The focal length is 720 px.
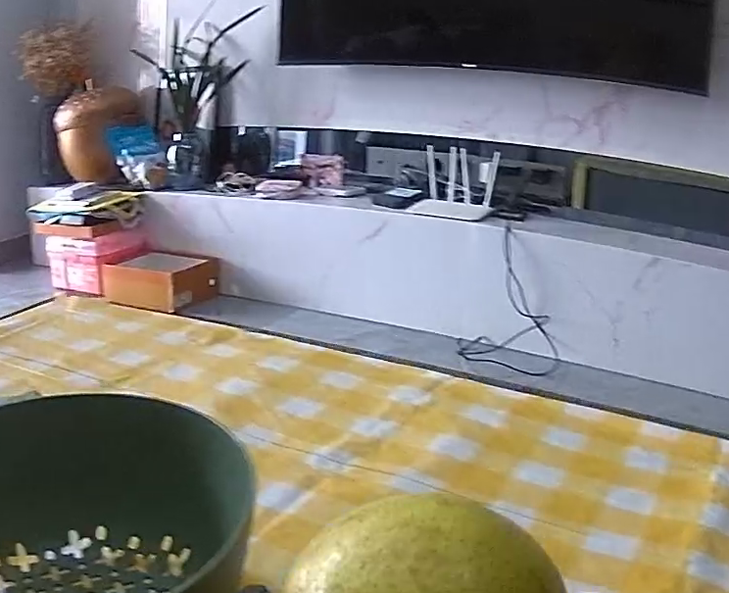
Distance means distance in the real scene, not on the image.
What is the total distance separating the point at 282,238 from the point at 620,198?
940mm

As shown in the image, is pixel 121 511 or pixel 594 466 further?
pixel 594 466

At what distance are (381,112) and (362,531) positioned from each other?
2.109 metres

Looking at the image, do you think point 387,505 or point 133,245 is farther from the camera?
point 133,245

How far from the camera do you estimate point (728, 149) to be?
5.565 ft

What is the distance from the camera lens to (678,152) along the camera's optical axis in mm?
1764

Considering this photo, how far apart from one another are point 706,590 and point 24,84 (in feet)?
9.771

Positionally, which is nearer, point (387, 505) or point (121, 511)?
point (387, 505)

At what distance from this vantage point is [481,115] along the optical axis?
6.560ft

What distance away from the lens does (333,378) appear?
0.609 m

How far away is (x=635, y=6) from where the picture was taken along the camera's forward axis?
1645 millimetres

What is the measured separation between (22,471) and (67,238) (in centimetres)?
209.4

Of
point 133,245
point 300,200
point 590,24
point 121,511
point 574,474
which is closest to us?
point 121,511

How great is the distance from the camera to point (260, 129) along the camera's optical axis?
94.11 inches

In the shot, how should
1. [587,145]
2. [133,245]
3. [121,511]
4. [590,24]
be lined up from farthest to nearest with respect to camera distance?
[133,245]
[587,145]
[590,24]
[121,511]

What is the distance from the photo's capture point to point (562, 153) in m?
1.928

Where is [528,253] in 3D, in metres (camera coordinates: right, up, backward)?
(0.395, 0.110, -1.762)

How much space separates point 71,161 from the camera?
241.8 cm

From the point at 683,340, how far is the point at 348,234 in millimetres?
908

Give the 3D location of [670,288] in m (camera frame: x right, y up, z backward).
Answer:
(0.704, 0.036, -1.607)

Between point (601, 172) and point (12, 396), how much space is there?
5.497 ft

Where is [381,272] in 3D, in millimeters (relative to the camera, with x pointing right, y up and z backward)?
(45, 63, -1962)

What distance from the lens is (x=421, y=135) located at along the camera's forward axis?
2.106 meters
